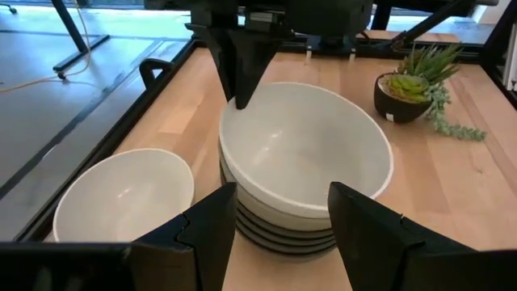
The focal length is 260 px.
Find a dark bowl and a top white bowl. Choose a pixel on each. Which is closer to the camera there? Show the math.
Dark bowl: pixel (399, 111), depth ≈ 45.2 cm
Top white bowl: pixel (302, 141), depth ≈ 29.4 cm
Depths: 29.4 < 45.2
Closer: top white bowl
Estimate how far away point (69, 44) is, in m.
2.755
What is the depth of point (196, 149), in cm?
44.9
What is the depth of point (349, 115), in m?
0.263
